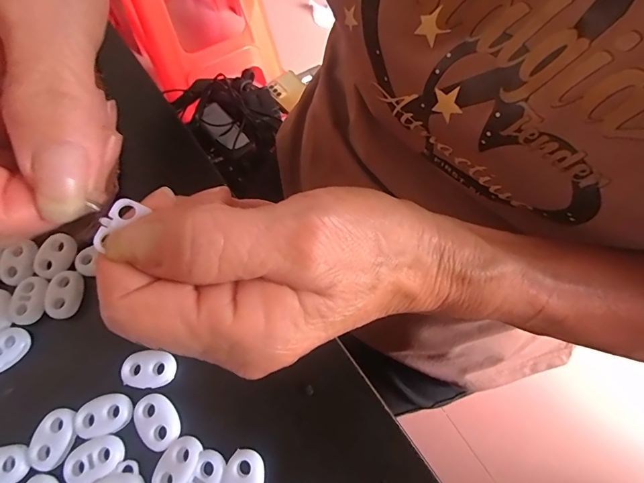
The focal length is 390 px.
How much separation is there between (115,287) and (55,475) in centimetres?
10.3

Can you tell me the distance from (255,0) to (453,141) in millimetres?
1078

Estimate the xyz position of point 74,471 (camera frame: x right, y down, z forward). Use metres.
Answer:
(-0.097, 0.090, 0.154)

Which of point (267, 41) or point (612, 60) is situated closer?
point (612, 60)

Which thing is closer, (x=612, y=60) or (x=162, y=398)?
(x=612, y=60)

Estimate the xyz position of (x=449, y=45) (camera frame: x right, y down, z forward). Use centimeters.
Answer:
(5.3, -8.2, 16.4)

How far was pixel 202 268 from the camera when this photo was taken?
0.349 feet

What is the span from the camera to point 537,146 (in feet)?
0.487

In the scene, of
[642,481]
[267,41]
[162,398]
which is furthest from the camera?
[267,41]

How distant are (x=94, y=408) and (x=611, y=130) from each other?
219 millimetres

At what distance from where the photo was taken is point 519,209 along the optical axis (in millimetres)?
183

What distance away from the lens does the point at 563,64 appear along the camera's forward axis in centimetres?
13.7

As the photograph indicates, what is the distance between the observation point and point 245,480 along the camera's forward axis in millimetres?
150

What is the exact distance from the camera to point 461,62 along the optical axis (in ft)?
0.531

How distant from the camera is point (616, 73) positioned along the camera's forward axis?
123 millimetres

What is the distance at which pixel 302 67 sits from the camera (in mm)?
1375

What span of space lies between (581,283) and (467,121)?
7.9 centimetres

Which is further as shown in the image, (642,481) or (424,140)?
(642,481)

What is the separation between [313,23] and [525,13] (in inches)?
54.41

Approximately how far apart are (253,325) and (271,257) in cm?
1.9

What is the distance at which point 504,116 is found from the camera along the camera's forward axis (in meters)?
0.154

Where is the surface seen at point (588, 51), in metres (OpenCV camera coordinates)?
(0.088, -0.062, 0.130)

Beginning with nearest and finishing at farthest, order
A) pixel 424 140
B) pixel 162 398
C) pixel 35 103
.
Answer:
pixel 35 103, pixel 162 398, pixel 424 140
